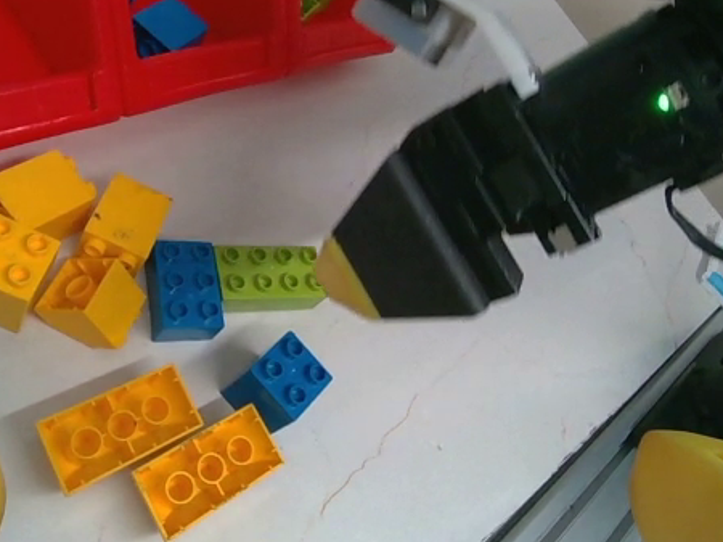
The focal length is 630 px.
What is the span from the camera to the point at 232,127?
1.287 feet

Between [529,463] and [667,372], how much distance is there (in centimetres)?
18.7

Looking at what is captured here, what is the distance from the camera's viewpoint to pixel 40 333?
0.28 m

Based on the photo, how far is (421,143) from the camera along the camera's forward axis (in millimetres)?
201

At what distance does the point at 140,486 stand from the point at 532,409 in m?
0.26

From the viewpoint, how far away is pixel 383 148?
0.46 metres

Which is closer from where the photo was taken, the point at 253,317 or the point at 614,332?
the point at 253,317

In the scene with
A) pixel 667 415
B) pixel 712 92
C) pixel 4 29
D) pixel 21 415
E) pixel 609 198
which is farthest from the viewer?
pixel 667 415

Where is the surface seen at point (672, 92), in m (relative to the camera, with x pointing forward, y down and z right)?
(0.202, -0.056, 0.097)

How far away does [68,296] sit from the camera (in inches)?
10.72

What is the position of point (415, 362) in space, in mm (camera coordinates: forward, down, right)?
(389, 55, 32)

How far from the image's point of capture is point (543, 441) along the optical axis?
0.42 metres

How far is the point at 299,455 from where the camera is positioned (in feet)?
1.06

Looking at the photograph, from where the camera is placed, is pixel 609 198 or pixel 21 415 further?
pixel 21 415

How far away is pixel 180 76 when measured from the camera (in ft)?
1.11

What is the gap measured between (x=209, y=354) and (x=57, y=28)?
0.19 meters

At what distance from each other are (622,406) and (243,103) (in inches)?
13.69

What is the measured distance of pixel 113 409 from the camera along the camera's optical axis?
0.870 ft

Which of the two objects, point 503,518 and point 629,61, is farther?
point 503,518

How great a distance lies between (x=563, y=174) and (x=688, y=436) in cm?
13.7

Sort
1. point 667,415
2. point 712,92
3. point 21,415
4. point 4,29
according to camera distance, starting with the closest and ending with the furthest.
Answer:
point 712,92 → point 21,415 → point 4,29 → point 667,415

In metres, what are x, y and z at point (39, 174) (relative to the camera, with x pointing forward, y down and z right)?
(0.276, -0.044, -0.148)

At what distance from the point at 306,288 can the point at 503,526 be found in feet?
0.59
